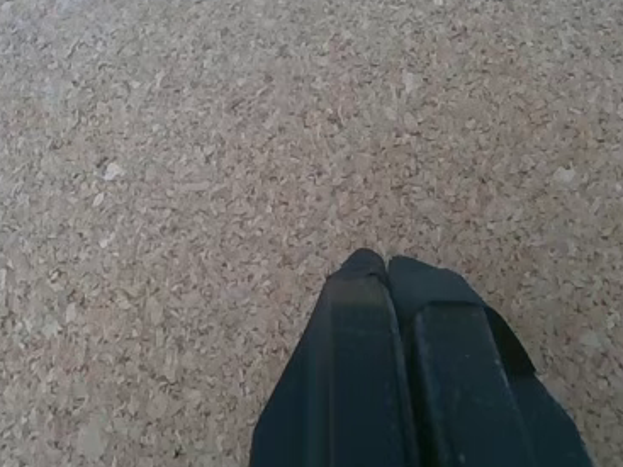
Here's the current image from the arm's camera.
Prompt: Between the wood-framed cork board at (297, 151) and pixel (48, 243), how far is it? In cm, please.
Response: 5.1

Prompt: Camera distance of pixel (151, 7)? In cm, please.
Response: 16.5

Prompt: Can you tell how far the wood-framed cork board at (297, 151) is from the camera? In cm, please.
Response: 12.9

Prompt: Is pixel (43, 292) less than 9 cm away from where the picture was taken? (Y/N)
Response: N

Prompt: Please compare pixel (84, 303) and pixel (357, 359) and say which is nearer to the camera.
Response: pixel (357, 359)

